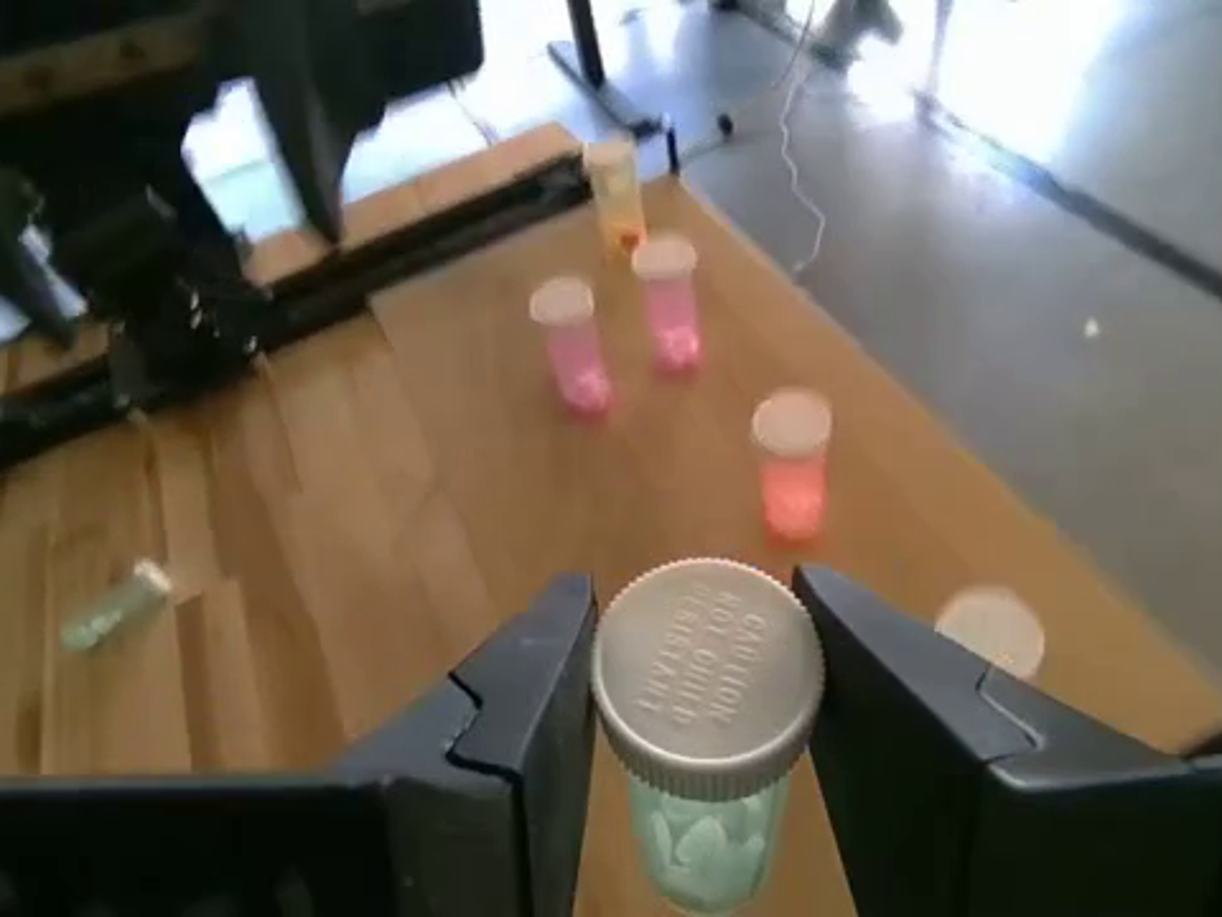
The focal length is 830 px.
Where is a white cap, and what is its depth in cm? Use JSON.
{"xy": [703, 668], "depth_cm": 8.9}
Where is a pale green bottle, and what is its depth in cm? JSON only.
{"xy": [701, 762], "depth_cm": 8.3}
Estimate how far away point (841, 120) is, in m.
2.27
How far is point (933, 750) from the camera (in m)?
0.07
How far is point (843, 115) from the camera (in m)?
2.27
